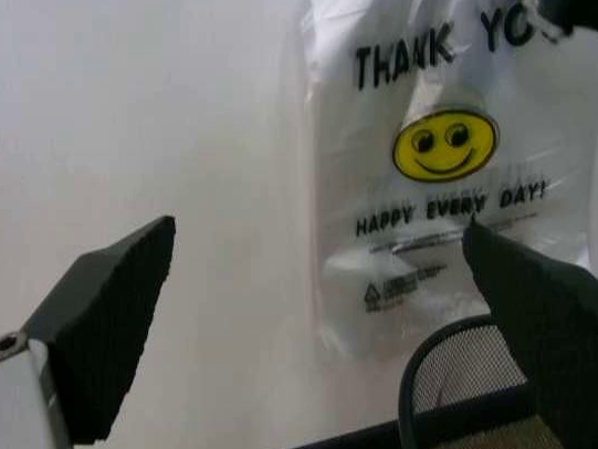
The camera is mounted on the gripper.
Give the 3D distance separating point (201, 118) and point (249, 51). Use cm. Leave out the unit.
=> 7.2
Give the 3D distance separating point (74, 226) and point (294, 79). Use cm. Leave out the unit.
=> 26.4
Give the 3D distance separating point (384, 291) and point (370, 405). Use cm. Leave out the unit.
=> 15.1
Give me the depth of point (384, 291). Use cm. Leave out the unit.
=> 42.3
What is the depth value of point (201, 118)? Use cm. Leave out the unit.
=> 37.5
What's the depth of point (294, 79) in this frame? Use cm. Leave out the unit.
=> 38.6
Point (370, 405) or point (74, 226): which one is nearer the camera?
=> point (74, 226)
